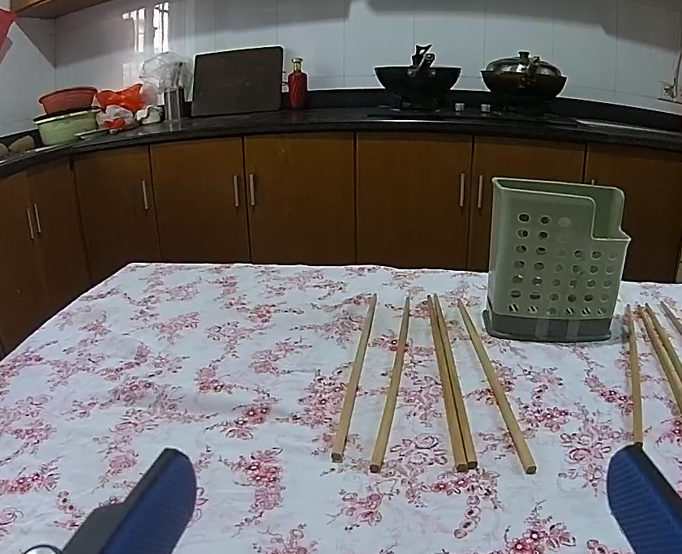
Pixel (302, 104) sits 208 cm from the camera.
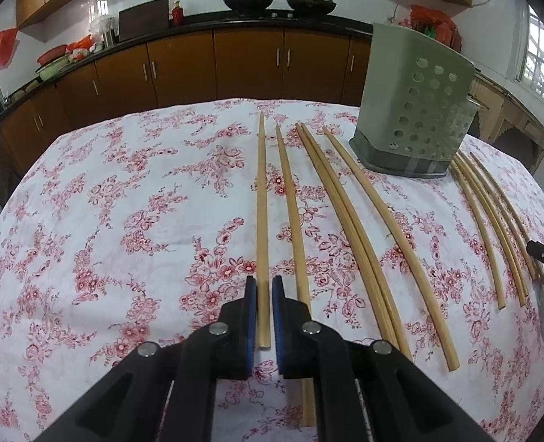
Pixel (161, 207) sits 17 cm from the camera.
